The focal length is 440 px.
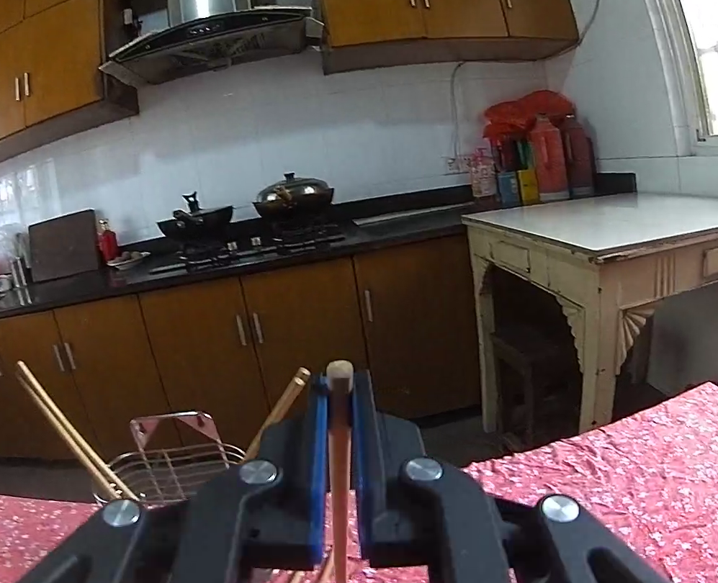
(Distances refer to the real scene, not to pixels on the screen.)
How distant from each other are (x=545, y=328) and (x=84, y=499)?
171.3 cm

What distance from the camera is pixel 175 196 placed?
1.840m

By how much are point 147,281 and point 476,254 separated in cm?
107.8

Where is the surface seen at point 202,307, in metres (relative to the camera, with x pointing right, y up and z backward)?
(-0.518, -0.056, -1.409)

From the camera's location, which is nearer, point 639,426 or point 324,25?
point 639,426

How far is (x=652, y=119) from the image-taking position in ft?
4.188

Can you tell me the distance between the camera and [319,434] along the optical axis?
8.6 cm

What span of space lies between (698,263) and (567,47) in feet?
4.684

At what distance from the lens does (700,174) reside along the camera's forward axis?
1.112 metres

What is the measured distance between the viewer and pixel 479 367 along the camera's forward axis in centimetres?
158.0

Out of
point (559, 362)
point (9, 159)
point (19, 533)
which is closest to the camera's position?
point (19, 533)

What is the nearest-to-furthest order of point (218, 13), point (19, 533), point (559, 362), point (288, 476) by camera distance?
point (288, 476) < point (19, 533) < point (559, 362) < point (218, 13)

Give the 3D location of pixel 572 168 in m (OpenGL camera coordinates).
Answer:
(0.901, 0.508, -1.652)

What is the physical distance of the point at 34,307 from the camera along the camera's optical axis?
1338mm

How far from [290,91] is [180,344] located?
3.860ft

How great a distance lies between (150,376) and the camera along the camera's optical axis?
144.3cm

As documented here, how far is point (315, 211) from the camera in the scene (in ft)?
5.303

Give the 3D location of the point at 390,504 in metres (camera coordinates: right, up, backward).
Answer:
(0.006, -0.036, -0.069)

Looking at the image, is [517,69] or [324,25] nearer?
[324,25]

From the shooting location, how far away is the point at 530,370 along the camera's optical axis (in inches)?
43.32

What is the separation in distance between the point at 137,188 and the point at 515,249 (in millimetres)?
1635

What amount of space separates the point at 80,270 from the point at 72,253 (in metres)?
0.092
